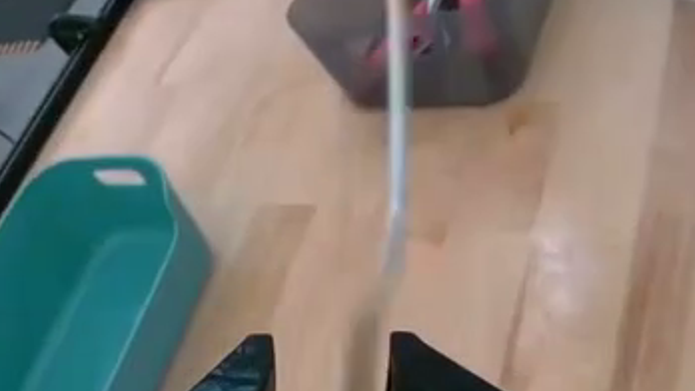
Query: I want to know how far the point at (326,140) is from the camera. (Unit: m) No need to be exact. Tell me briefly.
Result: The point at (326,140) sits about 0.46 m away.
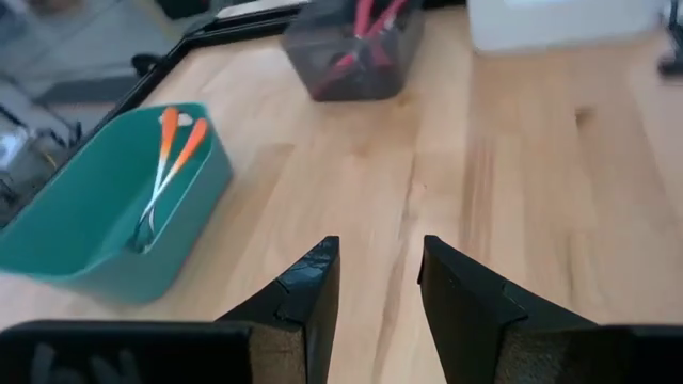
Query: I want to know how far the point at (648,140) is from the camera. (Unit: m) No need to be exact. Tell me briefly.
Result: The point at (648,140) sits about 0.28 m away.
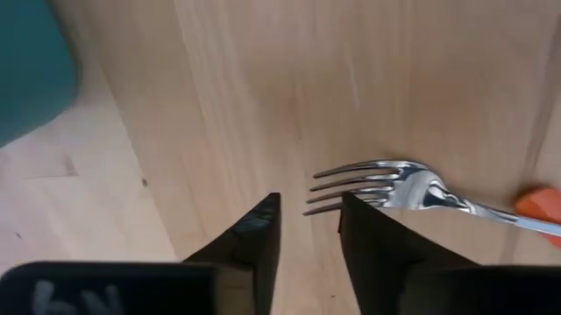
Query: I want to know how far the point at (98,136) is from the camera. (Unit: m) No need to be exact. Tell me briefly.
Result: The point at (98,136) sits about 0.15 m away.
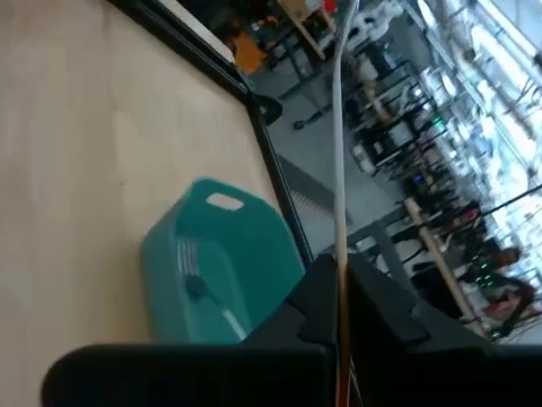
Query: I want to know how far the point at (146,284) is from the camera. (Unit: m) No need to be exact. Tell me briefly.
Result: The point at (146,284) sits about 0.31 m away.
